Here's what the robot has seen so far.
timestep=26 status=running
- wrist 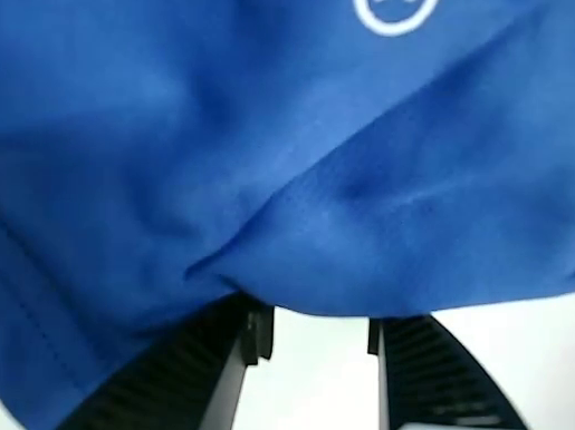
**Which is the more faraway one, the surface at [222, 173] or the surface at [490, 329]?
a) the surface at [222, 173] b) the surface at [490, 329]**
b)

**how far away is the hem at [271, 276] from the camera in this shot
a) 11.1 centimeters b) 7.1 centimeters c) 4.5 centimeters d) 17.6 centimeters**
a)

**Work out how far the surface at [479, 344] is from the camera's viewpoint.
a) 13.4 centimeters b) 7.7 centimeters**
a)

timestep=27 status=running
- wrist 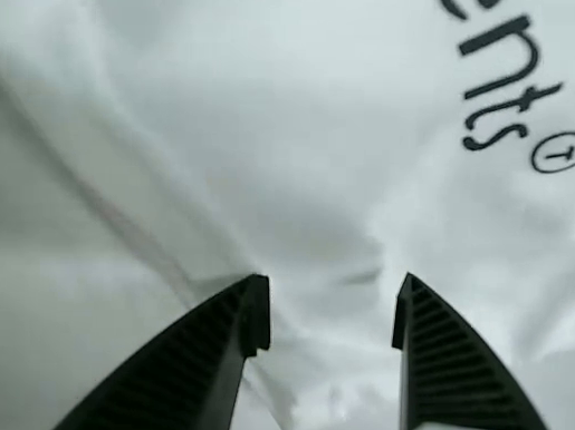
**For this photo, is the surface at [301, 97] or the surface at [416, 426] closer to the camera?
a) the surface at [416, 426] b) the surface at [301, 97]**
a)

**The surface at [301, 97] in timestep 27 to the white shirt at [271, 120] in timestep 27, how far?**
0.9 centimeters

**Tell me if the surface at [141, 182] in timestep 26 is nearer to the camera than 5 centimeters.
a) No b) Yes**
a)

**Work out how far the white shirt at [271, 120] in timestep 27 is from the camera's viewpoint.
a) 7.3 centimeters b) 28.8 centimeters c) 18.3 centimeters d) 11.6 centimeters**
d)

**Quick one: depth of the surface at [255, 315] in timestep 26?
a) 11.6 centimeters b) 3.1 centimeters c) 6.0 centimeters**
a)

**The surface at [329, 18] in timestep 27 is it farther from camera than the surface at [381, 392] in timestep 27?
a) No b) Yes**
a)

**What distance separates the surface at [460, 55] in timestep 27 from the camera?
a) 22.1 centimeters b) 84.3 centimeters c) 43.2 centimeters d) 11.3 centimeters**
d)

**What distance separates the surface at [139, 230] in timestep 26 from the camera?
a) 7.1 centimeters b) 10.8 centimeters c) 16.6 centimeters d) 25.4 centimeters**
b)

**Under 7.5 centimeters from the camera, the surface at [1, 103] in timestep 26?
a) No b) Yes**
a)

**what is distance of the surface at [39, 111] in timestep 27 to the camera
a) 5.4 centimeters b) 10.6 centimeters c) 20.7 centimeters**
b)

